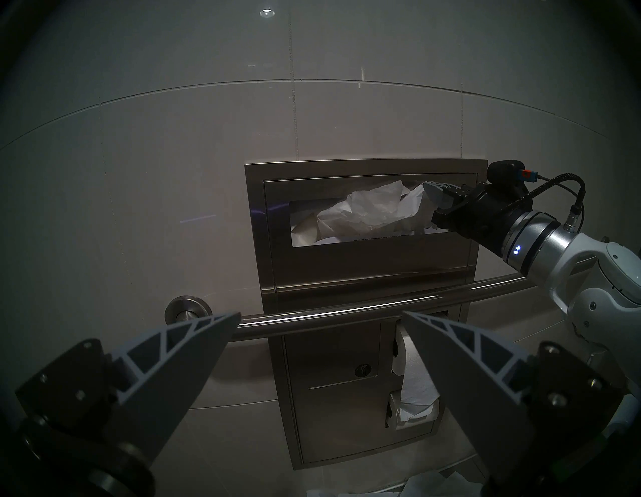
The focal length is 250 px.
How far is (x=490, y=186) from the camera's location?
286mm

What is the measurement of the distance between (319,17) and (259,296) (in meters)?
0.461

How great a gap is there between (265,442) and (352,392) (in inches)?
9.99

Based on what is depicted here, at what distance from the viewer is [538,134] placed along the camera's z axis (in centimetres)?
43.4

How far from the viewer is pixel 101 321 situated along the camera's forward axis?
383 millimetres

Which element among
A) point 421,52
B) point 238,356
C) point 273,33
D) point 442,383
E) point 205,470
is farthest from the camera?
point 205,470

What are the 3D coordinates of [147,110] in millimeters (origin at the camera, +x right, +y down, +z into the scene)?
(-252, -203, 308)

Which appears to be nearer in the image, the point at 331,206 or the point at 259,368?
the point at 331,206

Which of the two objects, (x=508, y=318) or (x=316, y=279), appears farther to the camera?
(x=508, y=318)

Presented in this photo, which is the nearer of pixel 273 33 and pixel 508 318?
pixel 273 33

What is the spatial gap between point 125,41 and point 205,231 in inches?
12.87

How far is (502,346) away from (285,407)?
54.8cm

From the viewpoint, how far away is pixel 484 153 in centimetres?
42.4

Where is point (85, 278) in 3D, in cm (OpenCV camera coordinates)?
(-41.0, 5.1, 35.6)

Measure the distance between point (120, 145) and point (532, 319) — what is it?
3.305 ft

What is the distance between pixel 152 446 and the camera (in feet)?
0.177

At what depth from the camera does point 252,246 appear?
397 mm

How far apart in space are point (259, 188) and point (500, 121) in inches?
18.55

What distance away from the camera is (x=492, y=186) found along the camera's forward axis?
11.21 inches

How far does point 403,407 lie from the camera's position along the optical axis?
19.71 inches

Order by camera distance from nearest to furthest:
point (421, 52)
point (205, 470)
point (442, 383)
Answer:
point (442, 383)
point (421, 52)
point (205, 470)

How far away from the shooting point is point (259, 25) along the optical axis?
0.302 m

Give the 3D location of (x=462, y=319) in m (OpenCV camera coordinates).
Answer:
(0.319, 0.156, 0.515)
